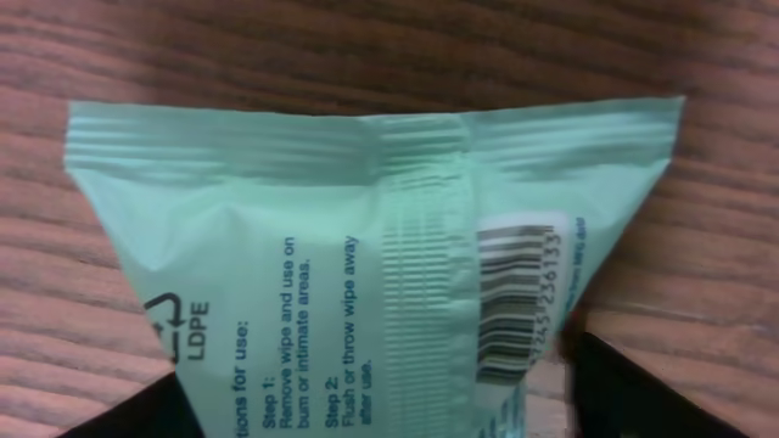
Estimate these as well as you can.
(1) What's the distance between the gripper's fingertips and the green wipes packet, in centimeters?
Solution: 5.3 cm
